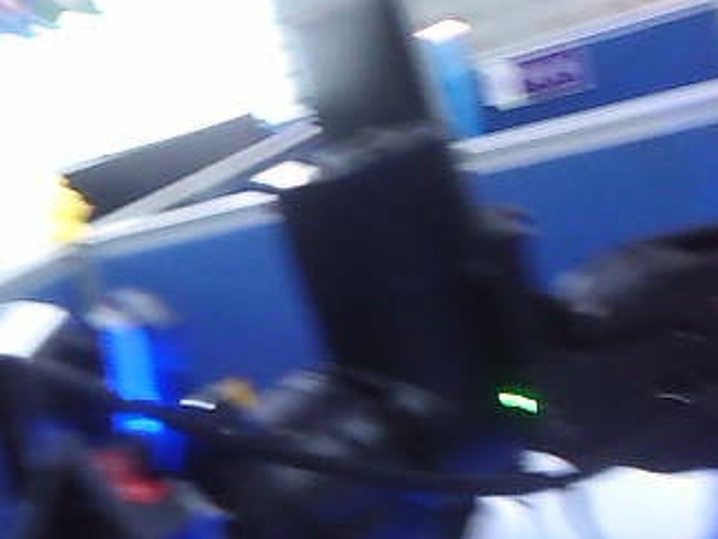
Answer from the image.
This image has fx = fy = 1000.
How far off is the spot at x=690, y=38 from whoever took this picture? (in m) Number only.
1.97

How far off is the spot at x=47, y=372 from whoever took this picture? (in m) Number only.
0.31

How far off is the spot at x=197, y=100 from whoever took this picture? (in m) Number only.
2.47

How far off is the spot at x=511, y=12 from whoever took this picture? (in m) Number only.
2.23

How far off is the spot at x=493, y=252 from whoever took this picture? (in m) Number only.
0.30

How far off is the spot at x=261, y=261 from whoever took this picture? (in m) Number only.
0.84

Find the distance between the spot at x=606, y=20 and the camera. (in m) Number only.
2.15

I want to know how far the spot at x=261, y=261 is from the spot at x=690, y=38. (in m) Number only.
1.41

